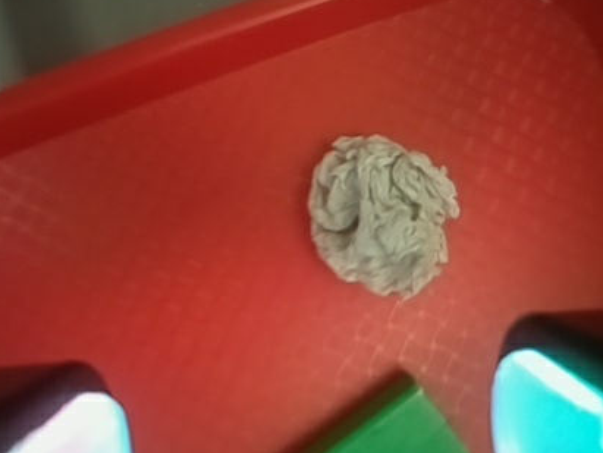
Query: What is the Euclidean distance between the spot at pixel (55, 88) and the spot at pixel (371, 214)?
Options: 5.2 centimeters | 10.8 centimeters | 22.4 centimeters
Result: 10.8 centimeters
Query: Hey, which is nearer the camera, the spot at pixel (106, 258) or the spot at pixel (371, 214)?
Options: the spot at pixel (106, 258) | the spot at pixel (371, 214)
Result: the spot at pixel (371, 214)
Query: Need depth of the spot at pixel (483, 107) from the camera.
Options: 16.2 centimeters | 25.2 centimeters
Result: 16.2 centimeters
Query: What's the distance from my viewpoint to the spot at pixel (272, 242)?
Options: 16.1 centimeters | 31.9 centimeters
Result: 16.1 centimeters
